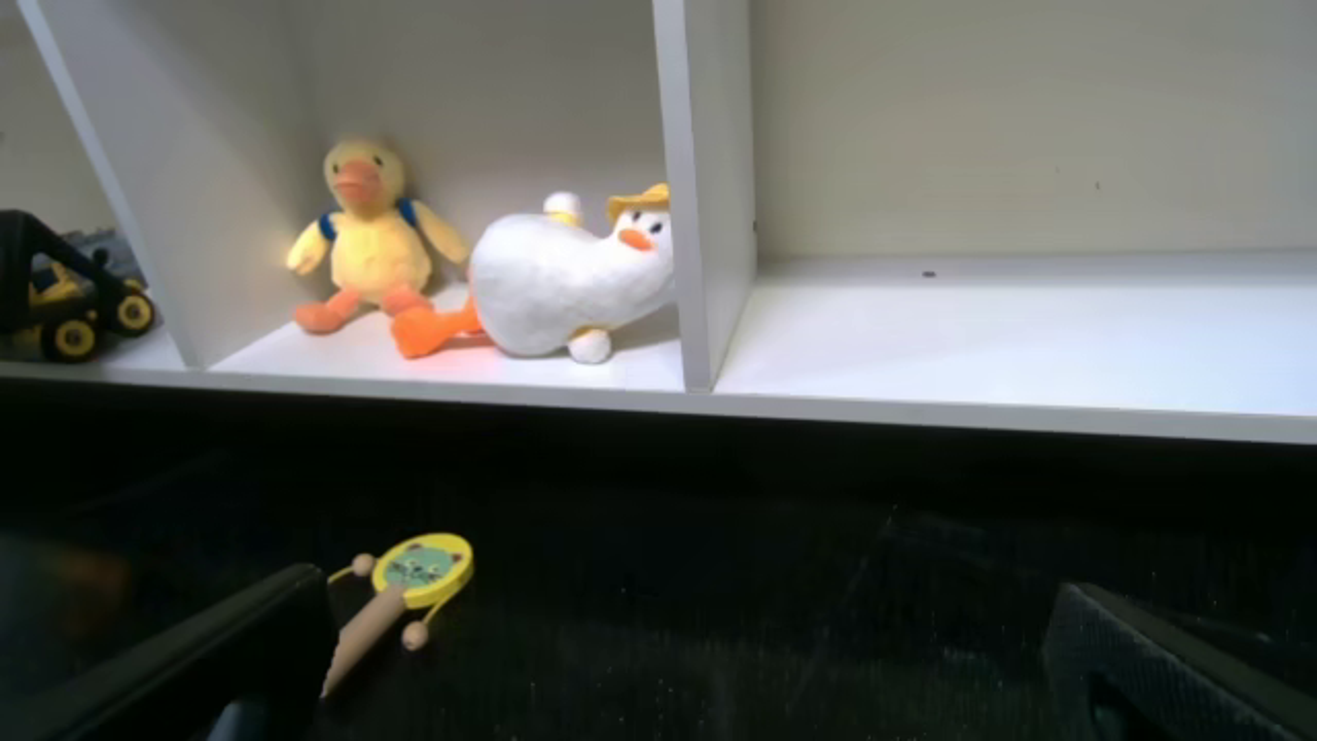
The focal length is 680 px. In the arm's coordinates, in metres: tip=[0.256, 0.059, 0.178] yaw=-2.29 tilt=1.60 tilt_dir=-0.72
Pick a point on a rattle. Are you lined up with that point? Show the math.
Rattle: at (418, 573)
Spot straight below the gripper: below the image
Error right in the image ≈ -0.141 m
Error up in the image ≈ 0.179 m
Image right, in the arm's axes = (cos(yaw), sin(yaw)) = (cos(-2.29), sin(-2.29)) = (-0.659, -0.752)
Image up, in the arm's axes = (-sin(yaw), cos(yaw)) = (0.752, -0.659)
Move = error right * image right + error up * image up = -0.141 * (-0.659, -0.752) + 0.179 * (0.752, -0.659) = (0.228, -0.012) m
Target = tip + move = (0.256, 0.059) + (0.228, -0.012) = (0.484, 0.047) m
Length of the move = sqrt(0.228^2 + (-0.012)^2) = 0.228 m
Lined up (within 0.02 m)? 0.228 >= 0.02, so no
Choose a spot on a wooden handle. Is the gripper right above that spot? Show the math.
Wooden handle: at (385, 608)
Spot straight below the gripper: below the image
Error right in the image ≈ -0.148 m
Error up in the image ≈ 0.155 m
Image right, in the arm's axes = (cos(yaw), sin(yaw)) = (cos(-2.29), sin(-2.29)) = (-0.659, -0.752)
Image up, in the arm's axes = (-sin(yaw), cos(yaw)) = (0.752, -0.659)
Move = error right * image right + error up * image up = -0.148 * (-0.659, -0.752) + 0.155 * (0.752, -0.659) = (0.214, 0.009) m
Target = tip + move = (0.256, 0.059) + (0.214, 0.009) = (0.470, 0.068) m
Length of the move = sqrt(0.214^2 + 0.009^2) = 0.214 m
Lined up (within 0.02 m)? 0.214 >= 0.02, so no
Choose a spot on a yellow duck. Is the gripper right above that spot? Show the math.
Yellow duck: at (381, 266)
Spot straight below the gripper: below the image
Error right in the image ≈ -0.195 m
Error up in the image ≈ 0.355 m
Image right, in the arm's axes = (cos(yaw), sin(yaw)) = (cos(-2.29), sin(-2.29)) = (-0.659, -0.752)
Image up, in the arm's axes = (-sin(yaw), cos(yaw)) = (0.752, -0.659)
Move = error right * image right + error up * image up = -0.195 * (-0.659, -0.752) + 0.355 * (0.752, -0.659) = (0.395, -0.087) m
Target = tip + move = (0.256, 0.059) + (0.395, -0.087) = (0.651, -0.028) m
Length of the move = sqrt(0.395^2 + (-0.087)^2) = 0.404 m
Lined up (within 0.02 m)? 0.404 >= 0.02, so no
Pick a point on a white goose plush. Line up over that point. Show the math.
White goose plush: at (568, 285)
Spot straight below the gripper: below the image
Error right in the image ≈ -0.053 m
Error up in the image ≈ 0.252 m
Image right, in the arm's axes = (cos(yaw), sin(yaw)) = (cos(-2.29), sin(-2.29)) = (-0.659, -0.752)
Image up, in the arm's axes = (-sin(yaw), cos(yaw)) = (0.752, -0.659)
Move = error right * image right + error up * image up = -0.053 * (-0.659, -0.752) + 0.252 * (0.752, -0.659) = (0.224, -0.126) m
Target = tip + move = (0.256, 0.059) + (0.224, -0.126) = (0.480, -0.067) m
Length of the move = sqrt(0.224^2 + (-0.126)^2) = 0.257 m
Lined up already (within 0.02 m)? 0.257 >= 0.02, so no
